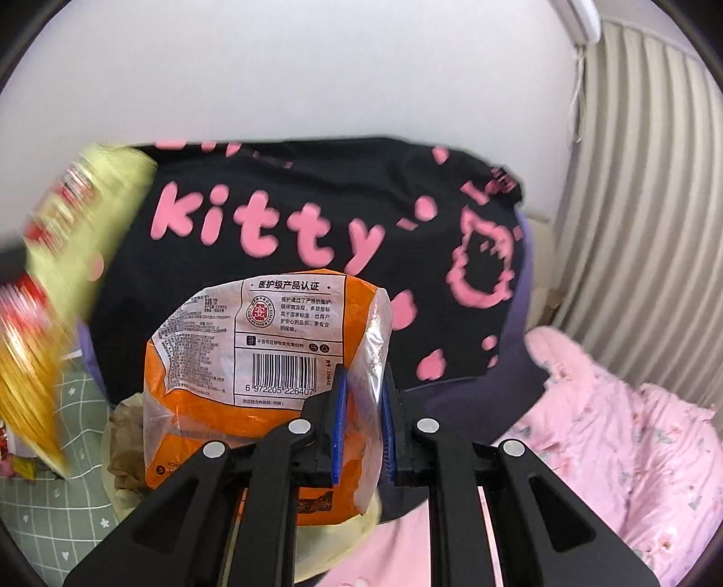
Give the 3D distance separating the spot at pixel column 239, row 88 and the spot at pixel column 497, row 264. Round it. Spell it out.
sixty-four centimetres
How distant is the spot at pixel column 365, row 228 from the spot at pixel column 569, row 128? Round it. Spell it out.
one hundred fifty-six centimetres
What distance separates the spot at pixel column 239, row 88 from the camera? Round it. Spell it out.
twenty-seven centimetres
